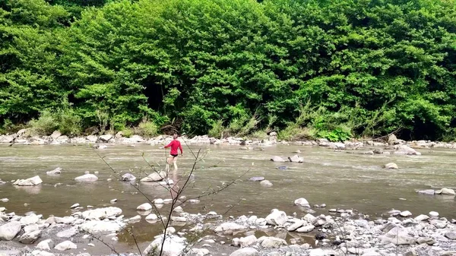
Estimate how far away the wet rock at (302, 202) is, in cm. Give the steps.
Edges: (293, 202), (310, 205)
Physical size ≈ 32.7 cm
Size in pixels = √((310 − 293)² + (205 − 202)²) = 17 px
Focal length ≈ 380 px
Distance from the camera = focal length × physical size / size in pixels = 380 × 32.7 / 17 = 730.9 cm
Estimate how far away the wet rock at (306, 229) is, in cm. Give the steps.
Edges: (295, 231), (314, 226)
Physical size ≈ 30.4 cm
Size in pixels = √((314 − 295)² + (231 − 226)²) = 20 px
Distance from the camera = focal length × physical size / size in pixels = 380 × 30.4 / 20 = 577.6 cm
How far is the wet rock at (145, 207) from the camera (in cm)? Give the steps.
Edges: (136, 208), (152, 206)
Physical size ≈ 29.2 cm
Size in pixels = √((152 − 136)² + (208 − 206)²) = 16 px
Distance from the camera = focal length × physical size / size in pixels = 380 × 29.2 / 16 = 693.5 cm
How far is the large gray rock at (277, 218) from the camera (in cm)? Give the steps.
Edges: (264, 218), (287, 218)
Physical size ≈ 37.1 cm
Size in pixels = 287 − 264 = 23 px
Distance from the camera = focal length × physical size / size in pixels = 380 × 37.1 / 23 = 613.0 cm
